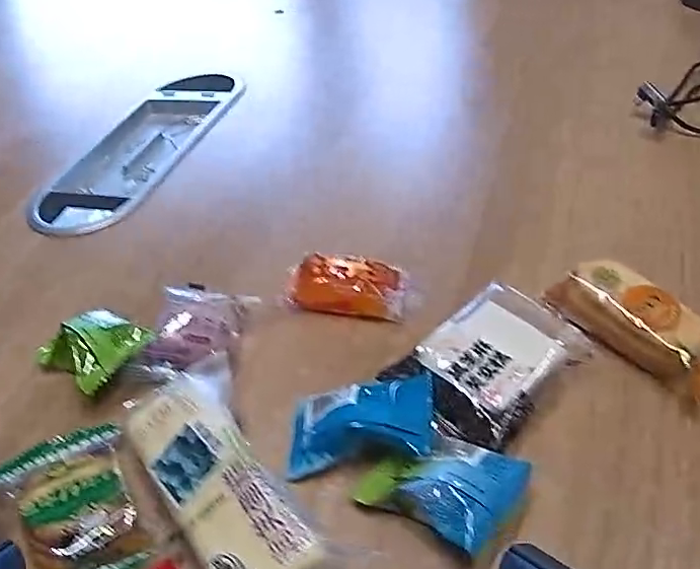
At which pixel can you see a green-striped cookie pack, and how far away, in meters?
(77, 498), 0.293 meters

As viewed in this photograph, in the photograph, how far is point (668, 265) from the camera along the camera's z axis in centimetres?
42.2

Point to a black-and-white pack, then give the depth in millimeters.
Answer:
(492, 356), 343 millimeters

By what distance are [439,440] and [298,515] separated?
0.241ft

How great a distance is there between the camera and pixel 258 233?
1.542 feet

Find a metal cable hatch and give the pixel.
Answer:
(138,153)

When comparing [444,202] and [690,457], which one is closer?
[690,457]

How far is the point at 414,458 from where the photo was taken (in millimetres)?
317

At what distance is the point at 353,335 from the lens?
1.289ft

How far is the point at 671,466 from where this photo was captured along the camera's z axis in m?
0.313

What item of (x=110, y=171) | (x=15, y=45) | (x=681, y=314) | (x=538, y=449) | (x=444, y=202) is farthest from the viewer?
(x=15, y=45)

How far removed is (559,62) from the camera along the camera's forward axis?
64.7 centimetres

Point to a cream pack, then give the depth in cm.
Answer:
(229, 498), 28.1 cm

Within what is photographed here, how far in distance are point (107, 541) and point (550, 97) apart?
48.1cm

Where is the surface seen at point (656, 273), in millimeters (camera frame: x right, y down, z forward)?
(179, -10, 417)

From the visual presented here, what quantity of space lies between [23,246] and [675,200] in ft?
1.446

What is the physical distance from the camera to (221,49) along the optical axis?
0.722 metres

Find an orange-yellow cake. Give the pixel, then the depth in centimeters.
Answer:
(644, 315), 35.3 centimeters

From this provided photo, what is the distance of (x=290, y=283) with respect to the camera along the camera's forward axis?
0.406 m

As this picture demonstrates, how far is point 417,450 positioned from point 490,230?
19.2 cm

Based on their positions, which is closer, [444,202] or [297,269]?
[297,269]

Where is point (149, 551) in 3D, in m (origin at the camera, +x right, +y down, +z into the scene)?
(-0.080, 0.108, 0.286)
